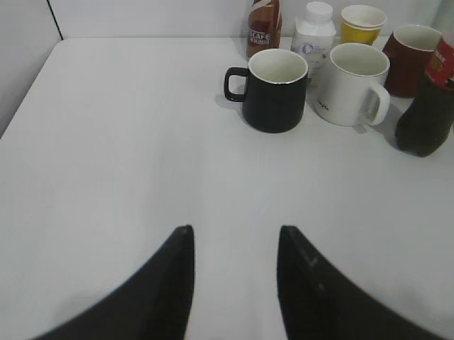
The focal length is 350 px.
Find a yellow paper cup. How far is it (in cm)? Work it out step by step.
Location: (362, 23)
Edge pixels: (341, 23), (381, 26)
Size in the image = √((381 - 341)² + (26 - 23)²) = 40 px
True size ≈ 6.1 cm
Depth = focal length · true size / size in the image = 350 · 6.1 / 40 = 53.4 cm
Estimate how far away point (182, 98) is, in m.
0.55
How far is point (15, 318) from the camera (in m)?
0.32
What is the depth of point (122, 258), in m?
0.36
